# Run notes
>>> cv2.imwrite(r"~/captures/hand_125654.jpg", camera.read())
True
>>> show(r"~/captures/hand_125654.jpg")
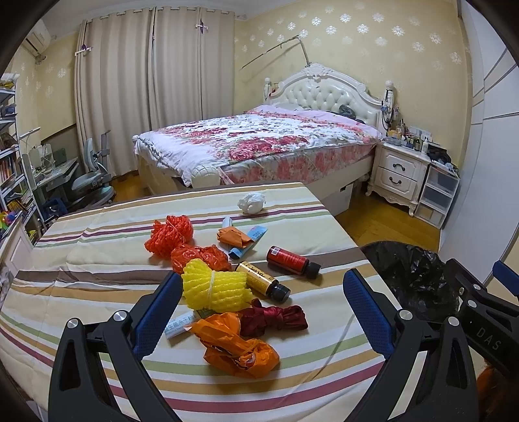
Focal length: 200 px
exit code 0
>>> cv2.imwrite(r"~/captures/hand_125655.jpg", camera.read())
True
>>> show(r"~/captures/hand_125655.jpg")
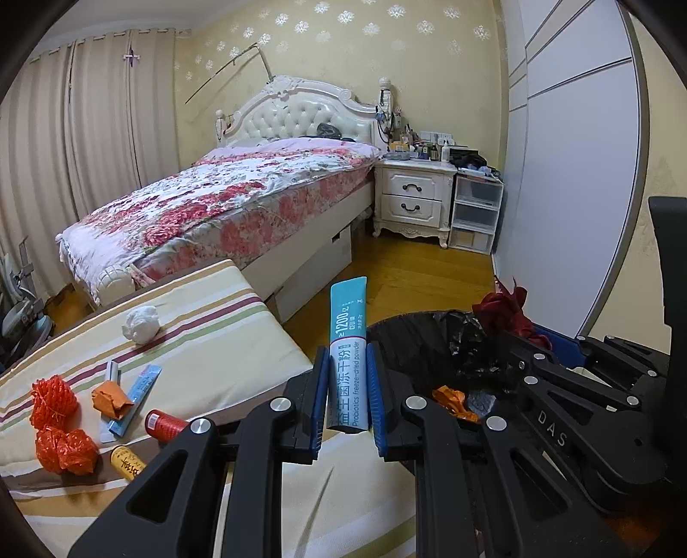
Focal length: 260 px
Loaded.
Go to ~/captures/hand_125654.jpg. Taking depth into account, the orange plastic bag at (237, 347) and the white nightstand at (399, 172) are 72.6 inches apart.
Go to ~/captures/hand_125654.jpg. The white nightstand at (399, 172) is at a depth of 55.7 inches.
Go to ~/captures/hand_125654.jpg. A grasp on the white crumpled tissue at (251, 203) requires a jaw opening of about 1.9 inches.
